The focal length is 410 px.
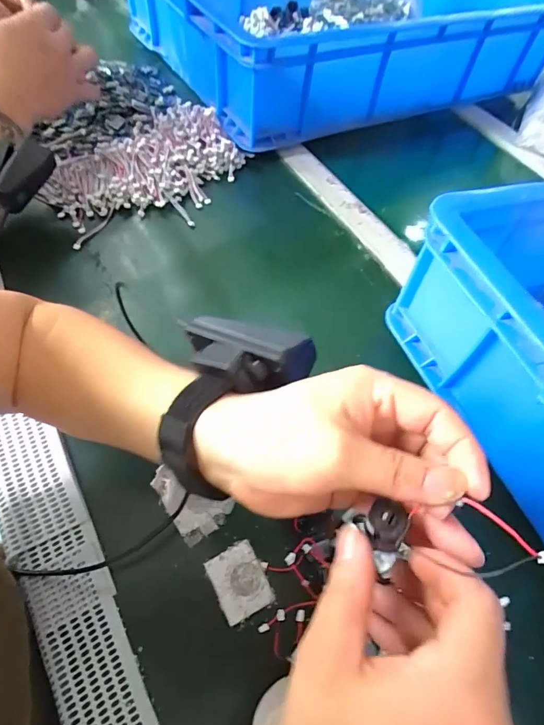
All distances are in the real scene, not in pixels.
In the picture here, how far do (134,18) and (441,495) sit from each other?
0.849m

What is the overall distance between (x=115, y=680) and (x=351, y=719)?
0.213m

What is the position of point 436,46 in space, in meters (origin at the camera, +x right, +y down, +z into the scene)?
(0.216, -0.411, 0.562)

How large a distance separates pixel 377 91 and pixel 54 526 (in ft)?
2.124

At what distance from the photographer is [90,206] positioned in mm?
488

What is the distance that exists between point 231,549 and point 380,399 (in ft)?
0.630

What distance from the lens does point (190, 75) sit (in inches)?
25.01

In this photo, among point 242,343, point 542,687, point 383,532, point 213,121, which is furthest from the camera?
point 213,121

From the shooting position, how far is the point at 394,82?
587mm

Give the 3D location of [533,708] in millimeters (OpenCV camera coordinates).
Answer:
(174, 231, 251)

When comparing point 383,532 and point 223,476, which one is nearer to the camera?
point 383,532

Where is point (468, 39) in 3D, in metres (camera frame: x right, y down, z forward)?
(0.266, -0.433, 0.578)

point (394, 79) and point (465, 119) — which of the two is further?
point (465, 119)

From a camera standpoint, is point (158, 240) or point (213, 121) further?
point (213, 121)

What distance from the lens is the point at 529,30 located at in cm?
61.5

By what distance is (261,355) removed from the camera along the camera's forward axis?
0.204 m

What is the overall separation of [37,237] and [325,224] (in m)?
0.379

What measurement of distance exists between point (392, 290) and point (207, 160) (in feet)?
0.937

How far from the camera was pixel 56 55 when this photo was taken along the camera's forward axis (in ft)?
1.456

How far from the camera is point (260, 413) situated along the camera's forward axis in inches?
7.08

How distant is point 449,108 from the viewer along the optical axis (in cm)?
66.8

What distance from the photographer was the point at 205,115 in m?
0.553

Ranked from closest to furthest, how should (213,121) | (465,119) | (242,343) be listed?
1. (242,343)
2. (213,121)
3. (465,119)
